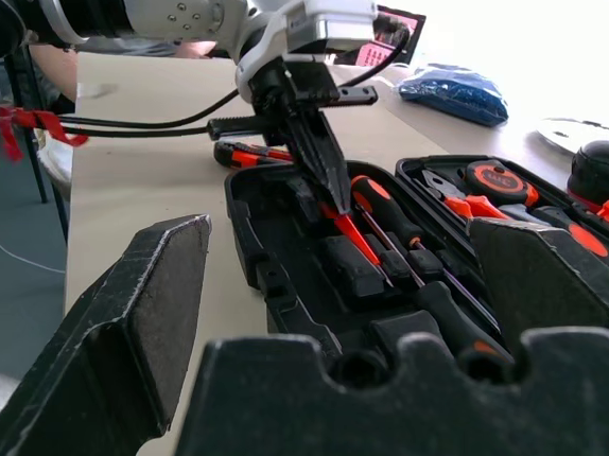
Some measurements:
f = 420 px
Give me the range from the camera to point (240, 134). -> Approximately 29.6 cm.
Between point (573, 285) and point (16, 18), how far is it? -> Approximately 33.7 cm.
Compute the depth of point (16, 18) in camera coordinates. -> Approximately 26.7 cm.
